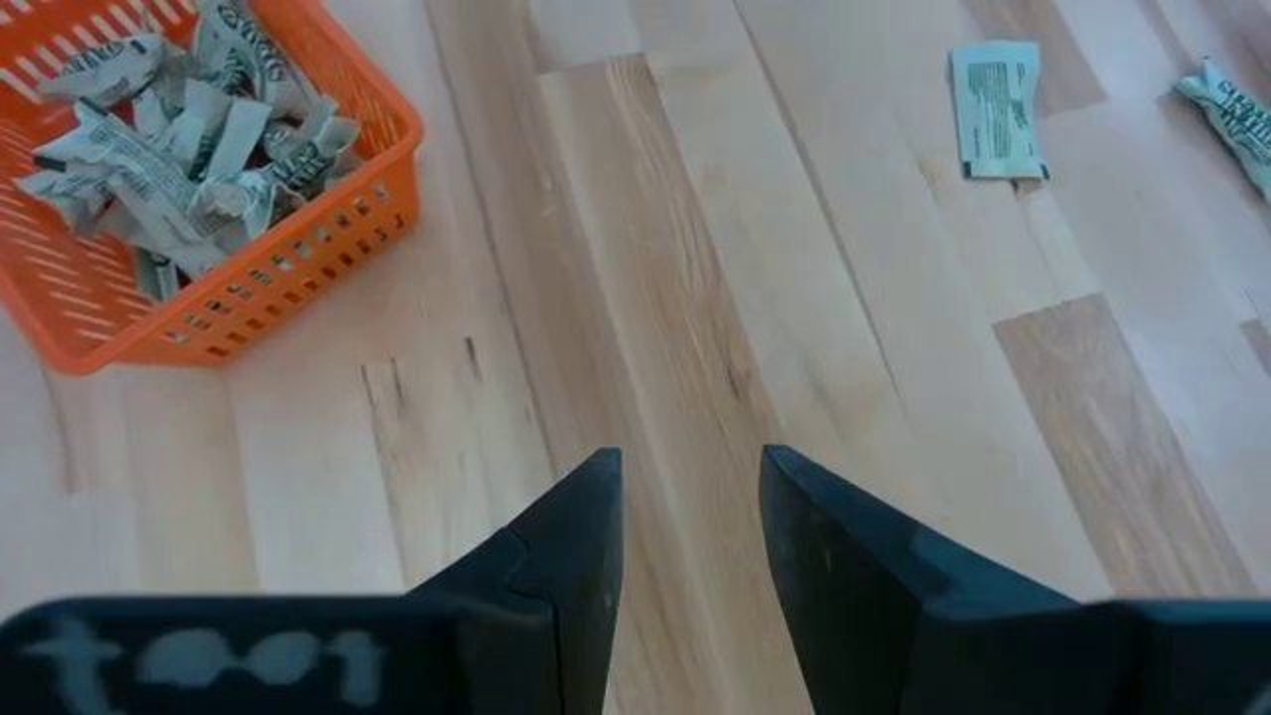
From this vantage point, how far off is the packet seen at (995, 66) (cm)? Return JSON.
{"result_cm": 26.0}
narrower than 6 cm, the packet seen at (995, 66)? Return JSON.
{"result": true}
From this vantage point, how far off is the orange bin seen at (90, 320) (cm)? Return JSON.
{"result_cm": 17.9}
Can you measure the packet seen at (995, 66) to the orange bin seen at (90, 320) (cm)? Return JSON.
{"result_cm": 33.0}
